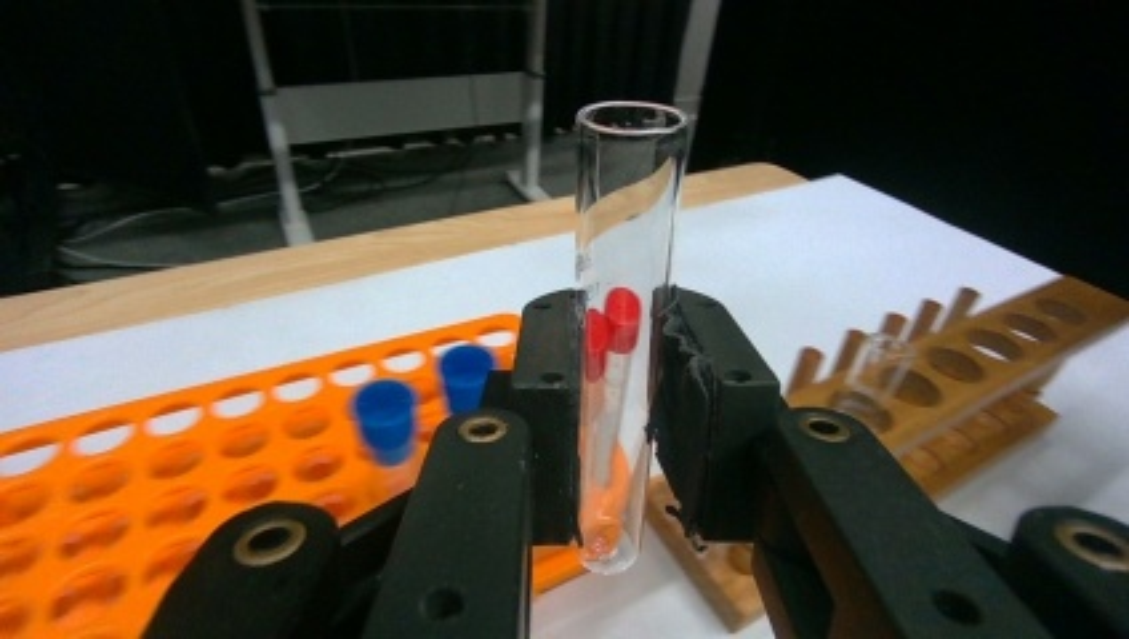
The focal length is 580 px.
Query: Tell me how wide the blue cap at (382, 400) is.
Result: 1.3 cm
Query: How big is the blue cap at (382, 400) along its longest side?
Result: 2.2 cm
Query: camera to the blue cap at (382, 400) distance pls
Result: 14.7 cm
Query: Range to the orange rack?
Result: 20.1 cm
